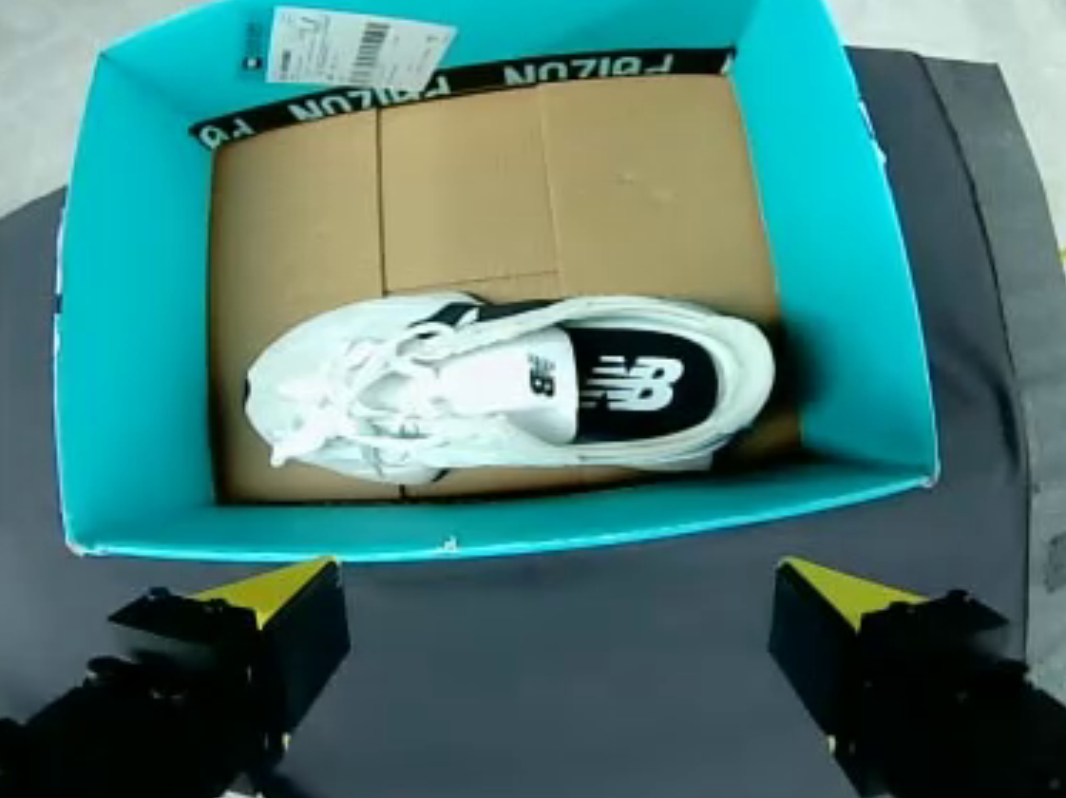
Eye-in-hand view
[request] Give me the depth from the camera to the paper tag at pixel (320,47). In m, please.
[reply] approx. 0.305 metres
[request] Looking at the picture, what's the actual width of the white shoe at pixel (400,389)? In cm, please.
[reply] approx. 7.6 centimetres
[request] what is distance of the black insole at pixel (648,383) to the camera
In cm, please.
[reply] approx. 31.9 centimetres
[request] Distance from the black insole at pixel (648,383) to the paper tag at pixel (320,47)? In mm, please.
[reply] approx. 276 millimetres
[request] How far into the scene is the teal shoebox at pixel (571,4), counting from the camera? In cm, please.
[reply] approx. 30.5 centimetres
